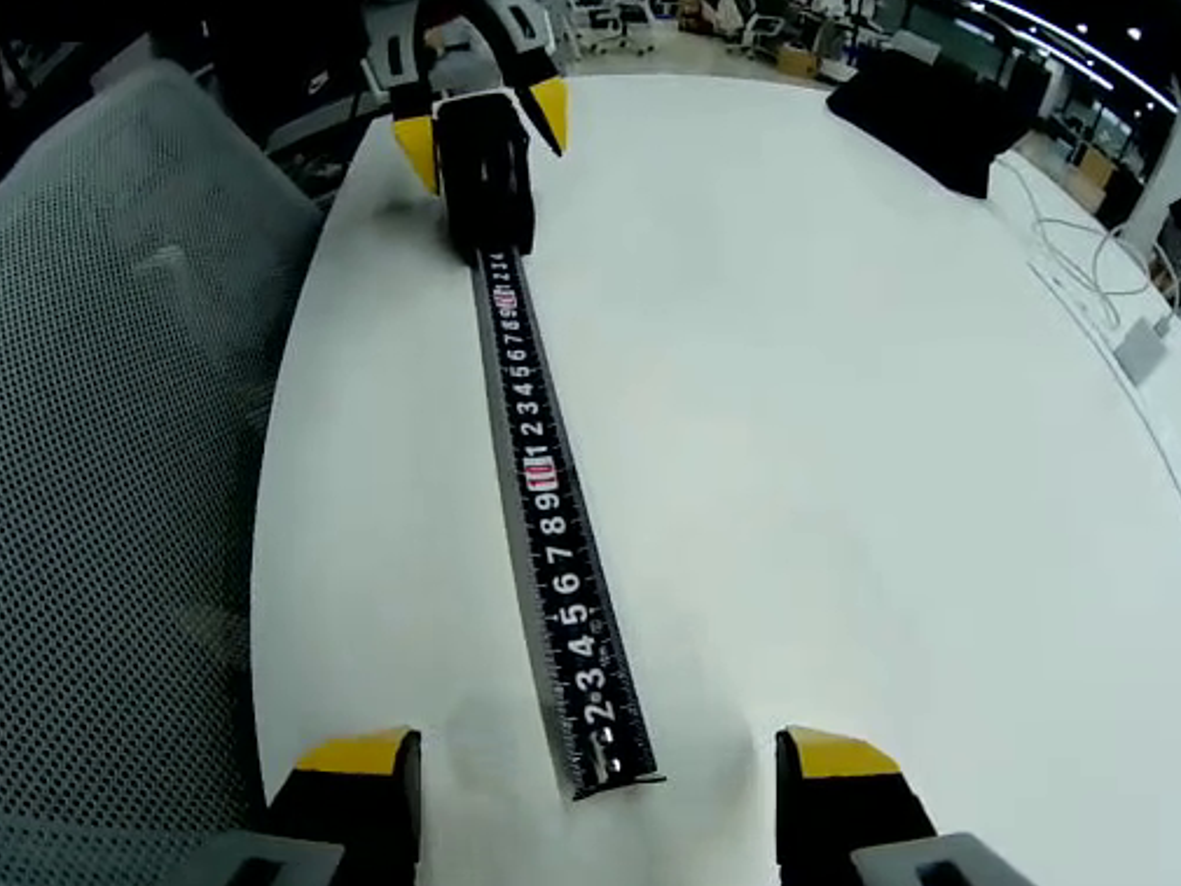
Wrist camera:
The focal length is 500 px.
how far away is the tape measure at pixel 581,667 from the camera in this shot
(Unit: inches)

5.5 inches

To grasp the tape measure at pixel 581,667, what opening width is needed (inches)?

1.1 inches

